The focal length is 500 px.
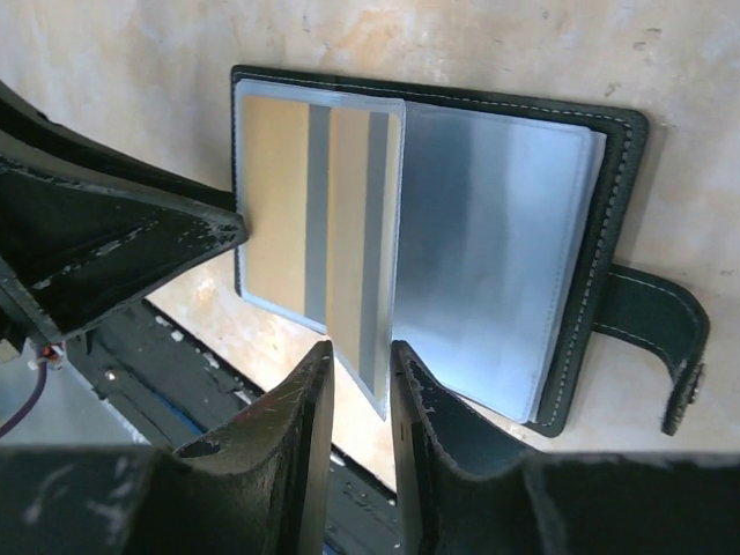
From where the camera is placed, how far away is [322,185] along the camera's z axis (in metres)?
0.18

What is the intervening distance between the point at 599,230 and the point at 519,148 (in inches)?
1.23

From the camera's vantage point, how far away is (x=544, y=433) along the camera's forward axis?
161 millimetres

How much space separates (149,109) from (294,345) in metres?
0.14

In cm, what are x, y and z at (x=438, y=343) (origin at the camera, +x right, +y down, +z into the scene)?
(2.4, 2.3, 17.6)

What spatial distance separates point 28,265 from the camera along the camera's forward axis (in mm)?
173

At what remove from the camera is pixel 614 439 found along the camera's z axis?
15.6 centimetres

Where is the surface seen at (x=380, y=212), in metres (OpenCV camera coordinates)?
(0.003, -0.018, 0.139)

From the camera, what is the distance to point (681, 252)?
0.13 meters

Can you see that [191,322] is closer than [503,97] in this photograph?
No

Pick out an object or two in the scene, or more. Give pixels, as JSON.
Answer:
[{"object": "clear pockets", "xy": [487, 243]}, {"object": "clear leaf", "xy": [362, 231]}]

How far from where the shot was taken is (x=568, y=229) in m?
0.14

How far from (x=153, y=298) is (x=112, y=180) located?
15.2 cm

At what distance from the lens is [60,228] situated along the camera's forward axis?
0.17 meters

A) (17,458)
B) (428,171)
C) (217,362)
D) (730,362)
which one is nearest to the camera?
(17,458)

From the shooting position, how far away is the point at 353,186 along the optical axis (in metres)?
0.16

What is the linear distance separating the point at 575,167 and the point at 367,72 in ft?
0.26

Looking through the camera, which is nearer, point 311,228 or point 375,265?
point 375,265
